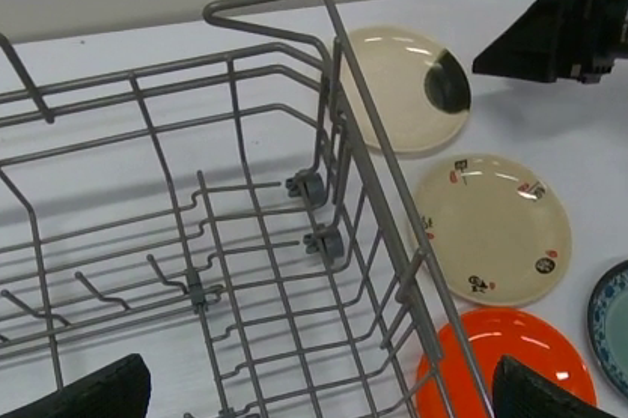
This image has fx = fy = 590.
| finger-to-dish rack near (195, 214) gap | 15.4 in |
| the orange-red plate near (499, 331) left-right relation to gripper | right |
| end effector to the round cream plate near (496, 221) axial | 12.7 in |
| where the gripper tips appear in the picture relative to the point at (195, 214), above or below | below |
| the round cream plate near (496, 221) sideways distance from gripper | right: 5.8 in |
